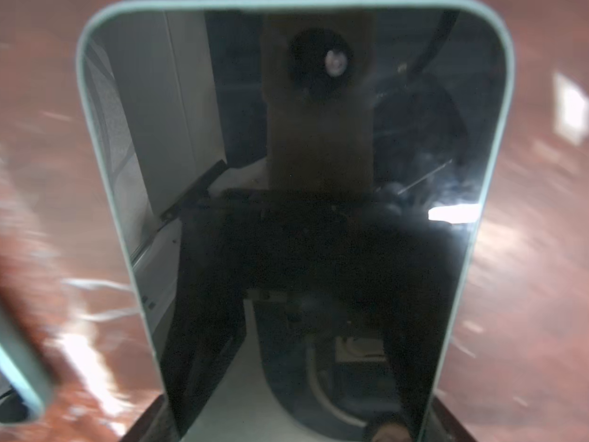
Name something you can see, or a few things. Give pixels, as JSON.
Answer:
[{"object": "phone", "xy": [290, 172]}]

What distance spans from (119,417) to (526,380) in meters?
0.130

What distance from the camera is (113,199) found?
7.5 cm

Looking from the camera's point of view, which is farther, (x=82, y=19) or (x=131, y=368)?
(x=131, y=368)

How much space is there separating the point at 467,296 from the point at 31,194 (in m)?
0.109

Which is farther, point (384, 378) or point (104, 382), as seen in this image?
point (104, 382)

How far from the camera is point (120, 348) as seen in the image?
9.7 centimetres

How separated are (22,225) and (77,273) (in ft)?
0.056

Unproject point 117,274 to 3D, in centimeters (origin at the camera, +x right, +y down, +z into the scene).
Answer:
(-4.8, 1.4, 8.6)

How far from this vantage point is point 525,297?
0.074 m

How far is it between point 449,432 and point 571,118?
0.221 feet

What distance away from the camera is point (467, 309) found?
77 mm

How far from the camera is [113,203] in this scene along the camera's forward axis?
7.6 centimetres

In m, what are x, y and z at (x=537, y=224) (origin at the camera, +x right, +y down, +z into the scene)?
(0.053, 0.001, 0.068)

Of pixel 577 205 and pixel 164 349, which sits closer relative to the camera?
pixel 577 205

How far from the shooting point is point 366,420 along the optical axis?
0.289ft

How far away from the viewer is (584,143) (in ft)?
0.200

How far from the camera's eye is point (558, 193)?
0.065m
